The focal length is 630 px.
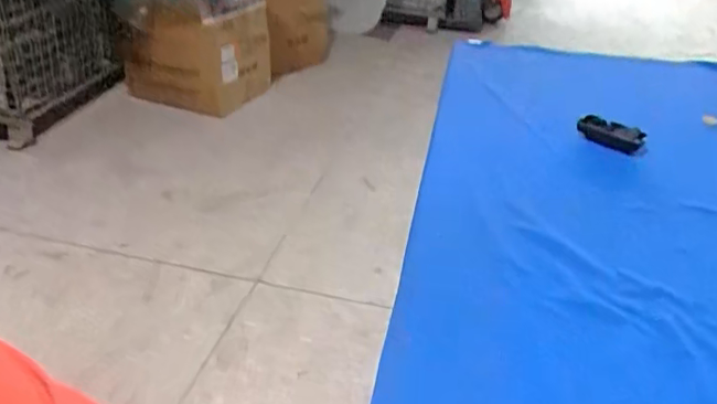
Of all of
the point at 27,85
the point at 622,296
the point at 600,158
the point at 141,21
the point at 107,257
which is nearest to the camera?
the point at 622,296

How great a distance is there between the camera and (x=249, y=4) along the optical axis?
95.49 inches

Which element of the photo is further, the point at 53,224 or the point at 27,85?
the point at 27,85

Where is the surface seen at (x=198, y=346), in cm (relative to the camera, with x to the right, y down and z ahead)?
(-42.1, 37.8, 165.4)

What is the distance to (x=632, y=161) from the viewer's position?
1.104m

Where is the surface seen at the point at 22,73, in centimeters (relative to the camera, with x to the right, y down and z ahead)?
(-129.7, -49.6, 243.4)

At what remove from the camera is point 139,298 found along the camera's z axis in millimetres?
1781

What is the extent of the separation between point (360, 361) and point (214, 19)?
1488 millimetres

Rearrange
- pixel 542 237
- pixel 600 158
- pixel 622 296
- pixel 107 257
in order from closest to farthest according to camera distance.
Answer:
pixel 622 296 → pixel 542 237 → pixel 600 158 → pixel 107 257

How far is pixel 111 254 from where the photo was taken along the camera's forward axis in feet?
6.444

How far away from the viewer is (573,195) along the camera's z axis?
120.8 cm

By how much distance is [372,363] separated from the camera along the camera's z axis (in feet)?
5.660

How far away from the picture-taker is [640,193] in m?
1.132

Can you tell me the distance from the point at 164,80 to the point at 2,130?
2.206 feet

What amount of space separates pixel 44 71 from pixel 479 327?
225.4 cm

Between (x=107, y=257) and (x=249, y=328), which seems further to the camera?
(x=107, y=257)

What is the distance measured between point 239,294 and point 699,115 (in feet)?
4.133

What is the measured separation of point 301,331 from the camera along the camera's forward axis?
1.757 metres

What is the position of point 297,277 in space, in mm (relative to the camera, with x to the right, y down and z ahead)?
(-188, 232, 1935)

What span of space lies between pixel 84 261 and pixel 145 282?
0.742 feet

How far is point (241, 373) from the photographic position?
159.4cm

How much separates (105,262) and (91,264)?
47 millimetres
